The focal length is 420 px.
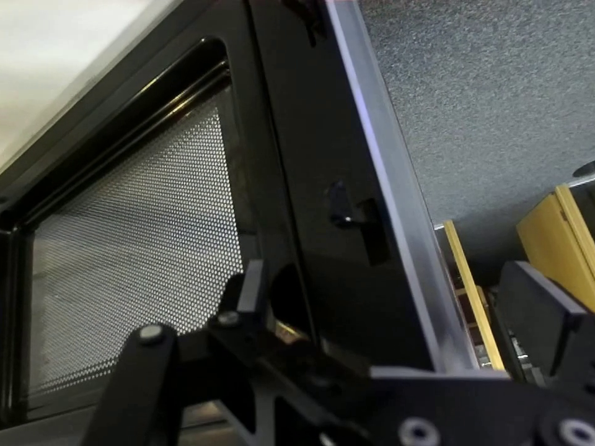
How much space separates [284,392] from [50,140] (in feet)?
1.011

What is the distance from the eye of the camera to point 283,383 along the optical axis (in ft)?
0.288

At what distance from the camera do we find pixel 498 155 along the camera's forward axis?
282.1 centimetres

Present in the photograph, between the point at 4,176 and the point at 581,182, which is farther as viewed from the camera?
the point at 581,182

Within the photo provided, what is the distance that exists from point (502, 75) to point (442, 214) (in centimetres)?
193.5

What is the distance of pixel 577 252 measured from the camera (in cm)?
373.0

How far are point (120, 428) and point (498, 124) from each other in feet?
8.811

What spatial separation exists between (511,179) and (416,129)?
143.6 cm

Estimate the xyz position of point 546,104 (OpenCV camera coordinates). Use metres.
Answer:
(1.364, -0.650, 2.312)

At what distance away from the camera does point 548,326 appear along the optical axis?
0.417ft

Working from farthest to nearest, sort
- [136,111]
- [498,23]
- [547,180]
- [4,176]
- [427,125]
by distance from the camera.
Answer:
[547,180]
[427,125]
[498,23]
[4,176]
[136,111]

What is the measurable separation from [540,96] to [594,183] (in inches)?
84.77

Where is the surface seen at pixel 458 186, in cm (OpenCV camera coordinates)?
(121.9, -27.9, 319.7)

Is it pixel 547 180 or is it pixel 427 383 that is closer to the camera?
pixel 427 383

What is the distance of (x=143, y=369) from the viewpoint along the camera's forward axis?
0.094 metres

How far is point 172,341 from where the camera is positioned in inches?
4.15

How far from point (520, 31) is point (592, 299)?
2.964m

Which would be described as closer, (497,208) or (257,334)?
(257,334)

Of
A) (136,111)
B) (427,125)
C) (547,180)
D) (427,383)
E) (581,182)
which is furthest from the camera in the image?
(581,182)

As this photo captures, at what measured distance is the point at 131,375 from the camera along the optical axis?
0.092m

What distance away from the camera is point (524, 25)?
66.23 inches

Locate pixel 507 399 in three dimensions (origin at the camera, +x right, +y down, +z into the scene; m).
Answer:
(0.041, 0.034, 0.082)

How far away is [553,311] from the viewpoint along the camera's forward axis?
0.406ft
